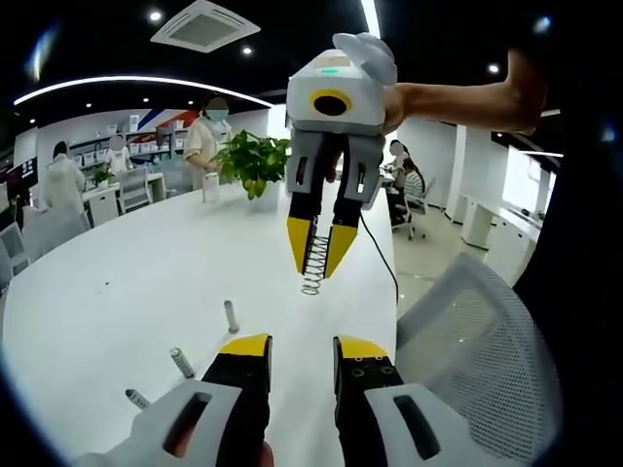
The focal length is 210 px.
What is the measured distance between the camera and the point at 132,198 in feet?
6.711

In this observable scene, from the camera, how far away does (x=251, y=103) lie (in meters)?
5.257

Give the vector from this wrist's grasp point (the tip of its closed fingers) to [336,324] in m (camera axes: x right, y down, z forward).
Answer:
(0.045, 0.074, 0.195)

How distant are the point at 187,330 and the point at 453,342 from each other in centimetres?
40.0

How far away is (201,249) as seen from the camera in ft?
1.656

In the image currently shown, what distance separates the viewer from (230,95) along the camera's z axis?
177.34 inches

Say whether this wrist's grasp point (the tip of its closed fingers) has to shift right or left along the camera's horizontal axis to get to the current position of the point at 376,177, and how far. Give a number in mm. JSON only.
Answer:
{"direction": "right", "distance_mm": 54}

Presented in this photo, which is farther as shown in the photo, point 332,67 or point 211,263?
point 211,263

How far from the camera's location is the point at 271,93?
4.761 metres

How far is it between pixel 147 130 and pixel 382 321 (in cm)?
646.6

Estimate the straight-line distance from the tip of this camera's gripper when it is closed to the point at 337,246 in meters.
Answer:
0.076

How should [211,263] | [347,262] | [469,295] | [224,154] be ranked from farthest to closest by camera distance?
[224,154] → [347,262] → [211,263] → [469,295]

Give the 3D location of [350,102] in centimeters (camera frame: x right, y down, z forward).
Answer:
(3.0, -9.5, 11.3)

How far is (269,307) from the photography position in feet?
1.105

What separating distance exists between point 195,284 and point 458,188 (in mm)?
4824

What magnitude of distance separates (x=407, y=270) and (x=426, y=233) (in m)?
1.516

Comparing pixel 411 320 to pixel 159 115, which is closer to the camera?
pixel 411 320

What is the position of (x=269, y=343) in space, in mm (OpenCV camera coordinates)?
(-19, 52, 96)

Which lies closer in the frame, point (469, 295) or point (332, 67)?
point (332, 67)

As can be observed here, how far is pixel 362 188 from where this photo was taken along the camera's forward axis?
0.161 m

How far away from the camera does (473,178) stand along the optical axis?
125.50 inches

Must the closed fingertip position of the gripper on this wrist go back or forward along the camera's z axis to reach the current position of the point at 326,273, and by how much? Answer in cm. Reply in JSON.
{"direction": "forward", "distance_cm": 5.3}

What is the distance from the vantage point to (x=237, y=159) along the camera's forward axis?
2.298 ft

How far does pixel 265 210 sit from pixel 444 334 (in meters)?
0.759

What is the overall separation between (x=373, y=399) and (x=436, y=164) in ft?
18.949

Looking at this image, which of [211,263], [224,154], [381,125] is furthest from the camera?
[224,154]

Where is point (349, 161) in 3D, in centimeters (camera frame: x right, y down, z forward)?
(3.7, -6.7, 16.0)
